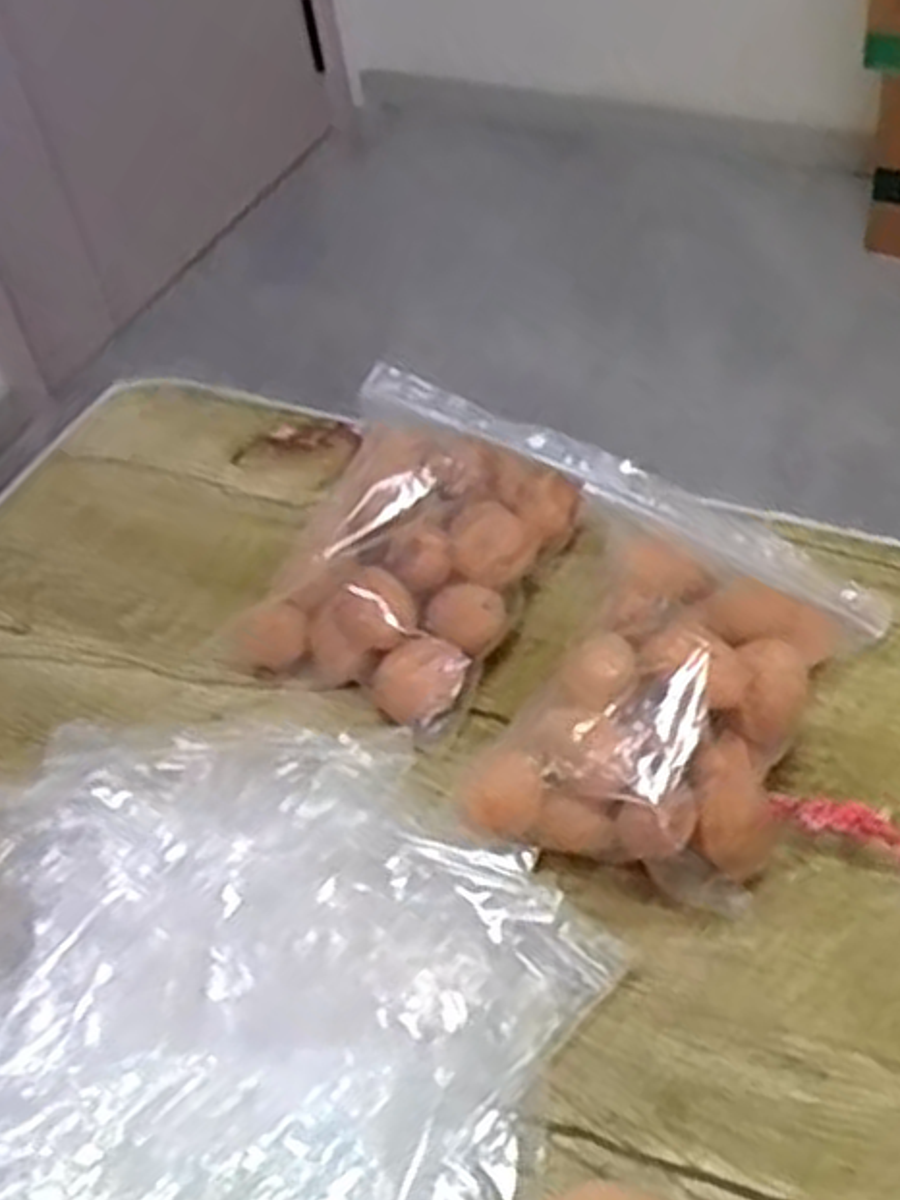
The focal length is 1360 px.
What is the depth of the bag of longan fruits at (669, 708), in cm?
56.0
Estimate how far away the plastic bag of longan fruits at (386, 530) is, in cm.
64.3
